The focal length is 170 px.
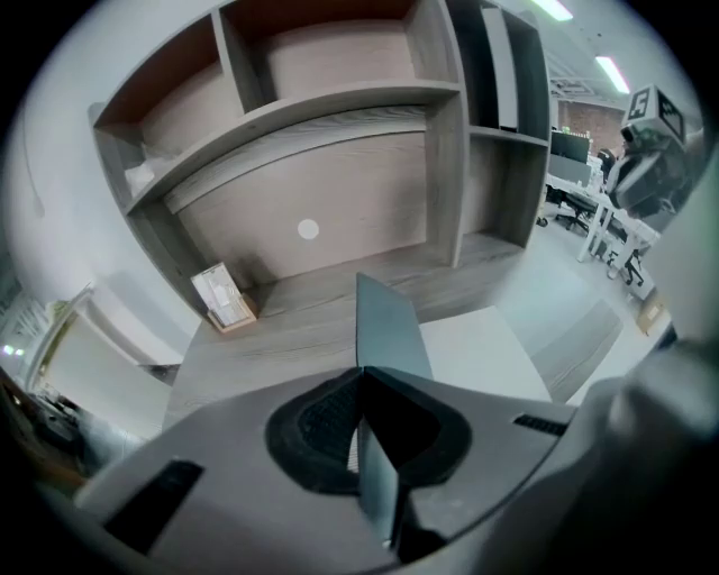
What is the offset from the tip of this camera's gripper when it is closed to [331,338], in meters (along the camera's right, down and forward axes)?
(-0.059, 0.037, 0.172)

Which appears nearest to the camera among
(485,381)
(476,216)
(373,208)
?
(485,381)

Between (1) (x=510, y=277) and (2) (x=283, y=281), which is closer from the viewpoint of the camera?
(1) (x=510, y=277)

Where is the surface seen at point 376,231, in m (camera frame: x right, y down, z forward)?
(0.038, -0.138, 0.415)

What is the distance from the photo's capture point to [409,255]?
16.57 inches

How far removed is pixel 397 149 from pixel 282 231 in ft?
1.035

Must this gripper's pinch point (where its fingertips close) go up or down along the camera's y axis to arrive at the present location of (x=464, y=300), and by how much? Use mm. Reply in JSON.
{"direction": "up", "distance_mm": 27}

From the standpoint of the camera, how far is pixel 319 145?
0.861 ft

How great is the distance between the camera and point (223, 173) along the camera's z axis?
246 millimetres

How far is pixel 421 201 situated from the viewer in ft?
1.243

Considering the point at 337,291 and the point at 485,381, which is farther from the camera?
the point at 337,291

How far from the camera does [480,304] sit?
27.1 centimetres

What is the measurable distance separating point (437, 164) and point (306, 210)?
0.297 meters

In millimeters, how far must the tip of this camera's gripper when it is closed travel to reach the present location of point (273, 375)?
226

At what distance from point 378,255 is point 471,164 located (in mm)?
344

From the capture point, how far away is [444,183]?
287 mm

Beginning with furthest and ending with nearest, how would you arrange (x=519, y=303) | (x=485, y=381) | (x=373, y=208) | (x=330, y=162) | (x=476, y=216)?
(x=476, y=216) > (x=373, y=208) > (x=330, y=162) > (x=519, y=303) > (x=485, y=381)

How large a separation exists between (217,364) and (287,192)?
39.3cm

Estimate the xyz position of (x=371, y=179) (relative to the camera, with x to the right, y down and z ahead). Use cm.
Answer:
(2.1, -23.3, 32.9)

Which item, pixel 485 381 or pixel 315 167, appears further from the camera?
pixel 315 167

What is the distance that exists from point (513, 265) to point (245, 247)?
66.1cm

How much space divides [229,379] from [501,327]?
0.485m

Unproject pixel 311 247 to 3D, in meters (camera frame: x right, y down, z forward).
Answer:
(-0.126, -0.098, 0.411)

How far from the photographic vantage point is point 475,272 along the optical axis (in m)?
0.333

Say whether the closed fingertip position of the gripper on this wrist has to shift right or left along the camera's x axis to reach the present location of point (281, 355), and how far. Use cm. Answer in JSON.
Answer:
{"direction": "left", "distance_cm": 15.0}

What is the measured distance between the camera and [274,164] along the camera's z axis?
0.898 feet

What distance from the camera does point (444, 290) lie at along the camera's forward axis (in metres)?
0.315
